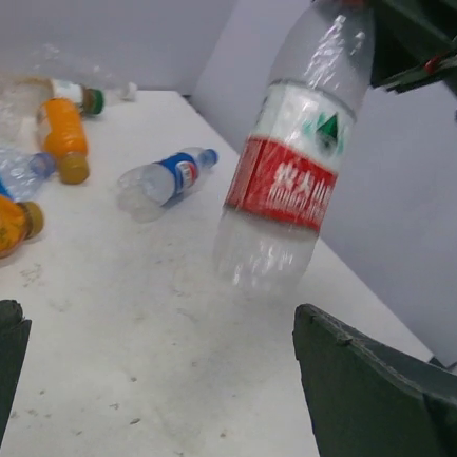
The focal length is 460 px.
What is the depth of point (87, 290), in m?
0.520
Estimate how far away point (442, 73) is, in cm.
28.9
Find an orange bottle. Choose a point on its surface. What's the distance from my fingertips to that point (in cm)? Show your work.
Where the fingertips would meet: at (156, 311), depth: about 14.9 cm
Orange bottle: at (61, 132), depth: about 61.1 cm
Forward = object depth - fingertip depth = 61.1 - 14.9 = 46.2 cm
Right of the fingertips: about -14.4 cm
Down from the fingertips: about -18.7 cm
Distance = sqrt(forward^2 + right^2 + down^2) = sqrt(46.2^2 + (-14.4)^2 + (-18.7)^2) = 51.9 cm
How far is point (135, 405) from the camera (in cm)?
45.0
